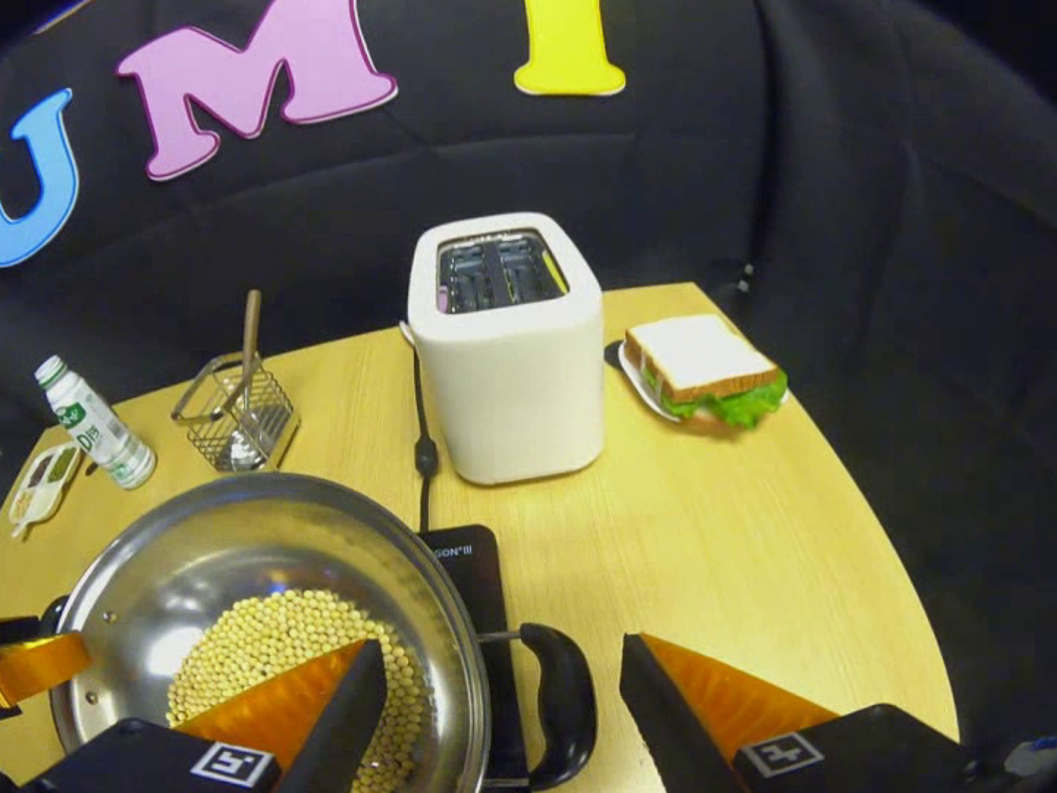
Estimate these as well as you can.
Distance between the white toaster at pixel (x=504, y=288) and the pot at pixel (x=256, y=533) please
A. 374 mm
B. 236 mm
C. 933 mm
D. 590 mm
B. 236 mm
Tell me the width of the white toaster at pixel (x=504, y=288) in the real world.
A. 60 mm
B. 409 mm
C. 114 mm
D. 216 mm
C. 114 mm
